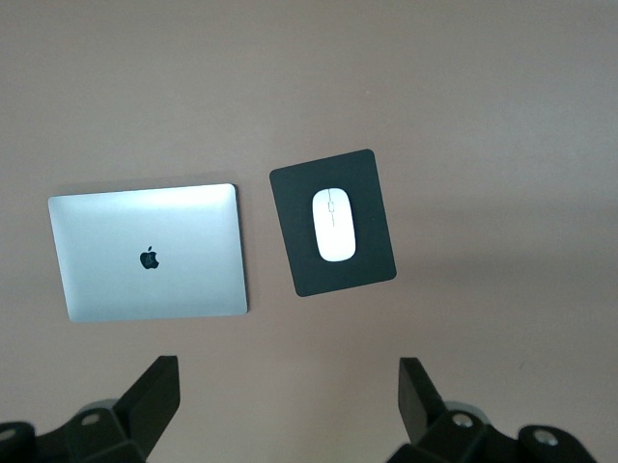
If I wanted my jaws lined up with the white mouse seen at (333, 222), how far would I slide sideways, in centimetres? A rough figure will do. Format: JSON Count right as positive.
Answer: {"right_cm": 4}
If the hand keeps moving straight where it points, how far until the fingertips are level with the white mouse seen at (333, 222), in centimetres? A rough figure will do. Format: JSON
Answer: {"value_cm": 40}
